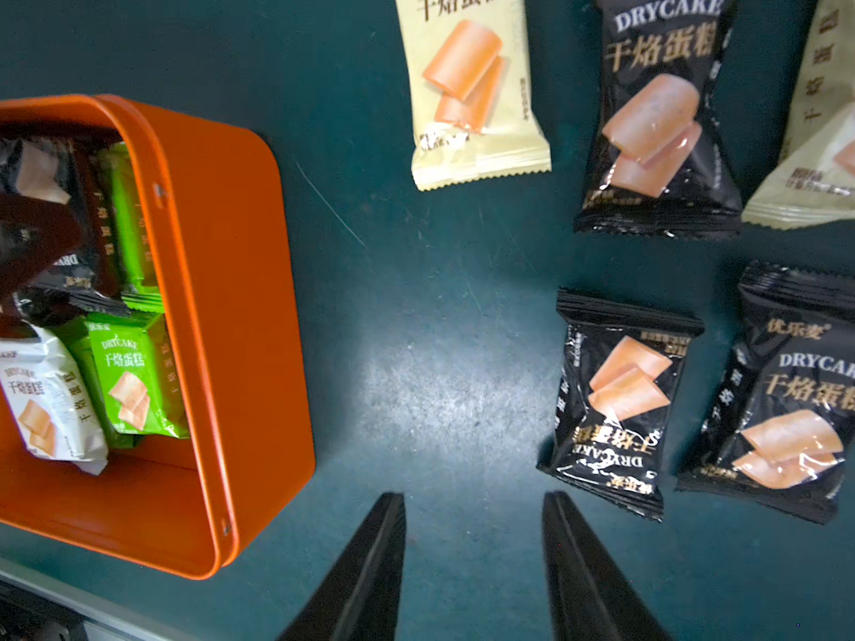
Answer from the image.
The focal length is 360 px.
Q: How would the gripper need to translate, in its own coordinates, for its tips to touch the black cookie packet @ <662, 188>? (Unit: millimeters)
A: right by 62 / up by 70 / forward by 61
Q: how far to the pale yellow packet @ <466, 41> from the fingertips
(Unit: millimeters) Number only.
A: 144
Q: gripper pushed 38 mm where it points... still short of the green pack @ <131, 345>?
A: Yep.
Q: how much to nudge the hand left or right for the green pack @ <131, 345>
(Unit: millimeters)
A: left by 172
